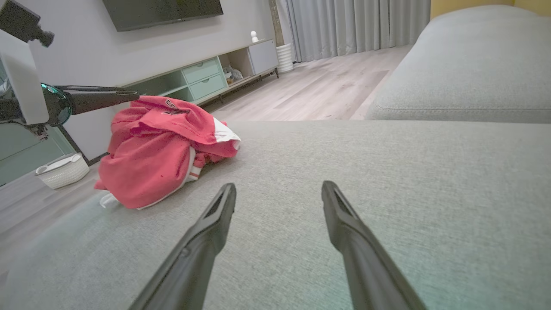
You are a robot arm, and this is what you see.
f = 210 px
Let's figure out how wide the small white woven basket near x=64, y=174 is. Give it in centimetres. Around 19.9 centimetres, I'd say.
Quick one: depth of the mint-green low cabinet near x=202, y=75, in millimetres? That's 2062 millimetres.
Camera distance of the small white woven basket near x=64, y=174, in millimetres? The small white woven basket near x=64, y=174 sits about 1506 millimetres away.
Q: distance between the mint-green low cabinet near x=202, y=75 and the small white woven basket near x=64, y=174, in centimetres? The distance is about 138.9 centimetres.
